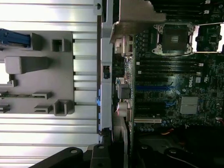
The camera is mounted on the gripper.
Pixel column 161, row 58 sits 38.9 cm from the camera.
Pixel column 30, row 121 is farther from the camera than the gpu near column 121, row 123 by 28.5 cm.
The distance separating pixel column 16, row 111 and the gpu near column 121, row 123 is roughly 37.7 cm.
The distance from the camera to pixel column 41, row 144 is 43.9 cm.
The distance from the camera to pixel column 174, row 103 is 40.5 cm.
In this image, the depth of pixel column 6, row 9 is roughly 38.5 cm.
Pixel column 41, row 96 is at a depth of 39.3 cm.
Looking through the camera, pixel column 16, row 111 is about 41.8 cm away.
